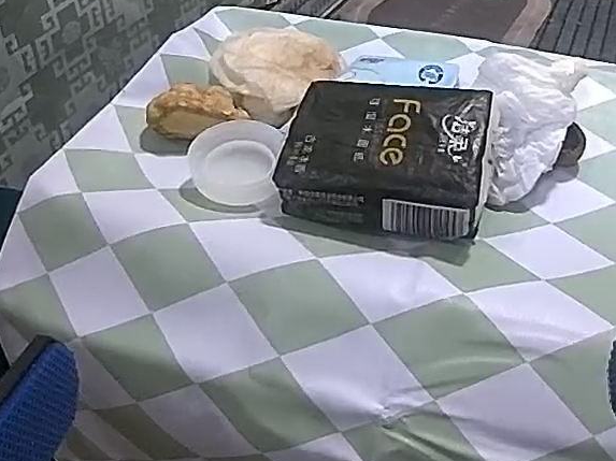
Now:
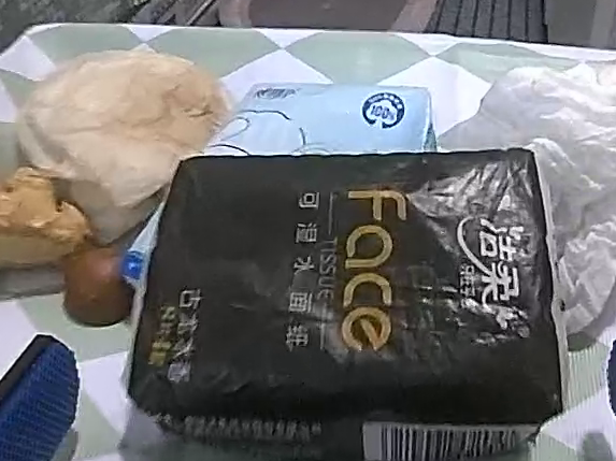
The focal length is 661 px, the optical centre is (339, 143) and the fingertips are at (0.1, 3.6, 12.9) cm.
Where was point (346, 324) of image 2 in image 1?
[382, 154]
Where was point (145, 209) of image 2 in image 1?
[287, 114]
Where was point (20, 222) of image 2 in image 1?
[217, 110]
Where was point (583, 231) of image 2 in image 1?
[524, 144]
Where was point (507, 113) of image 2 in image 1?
[492, 77]
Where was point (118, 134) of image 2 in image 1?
[277, 72]
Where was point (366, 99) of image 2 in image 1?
[421, 67]
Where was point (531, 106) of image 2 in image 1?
[504, 74]
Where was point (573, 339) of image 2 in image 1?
[512, 203]
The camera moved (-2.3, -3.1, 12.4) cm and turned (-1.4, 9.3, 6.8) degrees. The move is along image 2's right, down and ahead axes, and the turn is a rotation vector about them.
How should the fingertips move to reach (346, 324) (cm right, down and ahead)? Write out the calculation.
Same point in image 1: (382, 154)
Lens distortion: small
Corrected for the turn = (382, 154) rotated by (1.4, -9.3, -6.8) degrees = (275, 139)
Disparity in y = 139 - 324 = -185 px
Pixels from centre = 139 - 143 = -4 px
Depth = (focal length * move down - pixels from centre * move ahead) / disparity = (661 * (-3.1) - (-4) * 12.4) / (-185) = (-2049.1 - (-49.6)) / (-185) = -1999.5 / (-185) = 10.8 cm
Right of the camera = (x - centre x) * depth / focal length = (346 - 339) * 10.8 / 661 = 0.1 cm
Down from the camera = (y - centre y) * depth / focal length = (324 - 143) * 10.8 / 661 = 3.0 cm
Offset = (right, down, depth) - fingertips = (0.1, 3.0, 10.8) - (0.1, 3.6, 12.9) = (0.0, -0.6, -2.1) cm
Is that point where the fingertips would close? maybe
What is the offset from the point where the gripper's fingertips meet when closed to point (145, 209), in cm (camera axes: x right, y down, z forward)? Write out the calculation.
Same point in image 1: (287, 114)
Lens distortion: small
Corrected for the turn = (287, 114) rotated by (1.4, -9.3, -6.8) degrees = (173, 110)
Disparity in y = 110 - 209 = -99 px
Pixels from centre = 110 - 143 = -33 px
Depth = (focal length * move down - pixels from centre * move ahead) / disparity = (661 * (-3.1) - (-33) * 12.4) / (-99) = (-2049.1 - (-409.2)) / (-99) = -1639.9 / (-99) = 16.6 cm
Right of the camera = (x - centre x) * depth / focal length = (145 - 339) * 16.6 / 661 = -4.9 cm
Down from the camera = (y - centre y) * depth / focal length = (209 - 143) * 16.6 / 661 = 1.7 cm
Offset = (right, down, depth) - fingertips = (-4.9, 1.7, 16.6) - (0.1, 3.6, 12.9) = (-5.0, -1.9, 3.7) cm
Is that point where the fingertips would close? no
